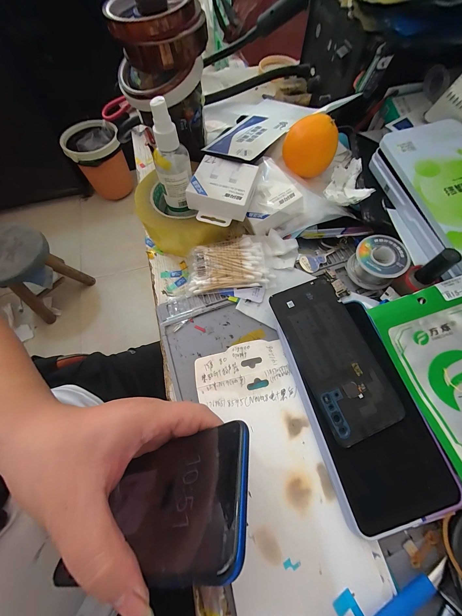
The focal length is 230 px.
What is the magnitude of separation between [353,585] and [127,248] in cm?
134.8

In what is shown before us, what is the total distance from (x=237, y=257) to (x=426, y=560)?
1.027 ft

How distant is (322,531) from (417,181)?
0.35 meters

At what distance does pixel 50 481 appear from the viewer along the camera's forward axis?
0.425ft

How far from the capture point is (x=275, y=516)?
0.19 meters

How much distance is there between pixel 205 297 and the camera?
0.28 metres

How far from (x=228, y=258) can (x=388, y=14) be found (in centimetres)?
32.6

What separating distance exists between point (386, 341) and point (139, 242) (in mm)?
1244

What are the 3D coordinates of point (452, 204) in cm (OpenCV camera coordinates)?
(23.0, -10.8, 24.4)

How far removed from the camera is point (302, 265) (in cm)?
29.8

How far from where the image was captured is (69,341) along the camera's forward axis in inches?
40.01

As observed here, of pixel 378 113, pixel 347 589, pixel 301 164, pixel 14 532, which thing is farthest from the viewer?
pixel 378 113

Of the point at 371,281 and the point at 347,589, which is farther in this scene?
the point at 371,281

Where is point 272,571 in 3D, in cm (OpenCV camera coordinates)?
(3.1, 20.1, 17.9)

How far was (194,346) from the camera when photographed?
25.8 centimetres

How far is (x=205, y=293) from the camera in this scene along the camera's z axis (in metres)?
0.28

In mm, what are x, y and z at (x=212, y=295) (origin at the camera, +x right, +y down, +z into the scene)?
(-22, -15, 282)

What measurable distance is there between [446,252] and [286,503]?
26.5 cm

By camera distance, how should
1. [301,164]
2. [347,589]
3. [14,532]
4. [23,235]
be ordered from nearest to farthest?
1. [347,589]
2. [14,532]
3. [301,164]
4. [23,235]

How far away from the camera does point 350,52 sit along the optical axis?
318mm

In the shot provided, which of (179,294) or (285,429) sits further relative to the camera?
(179,294)

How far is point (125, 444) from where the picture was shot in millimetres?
149

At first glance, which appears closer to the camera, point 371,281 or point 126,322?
point 371,281
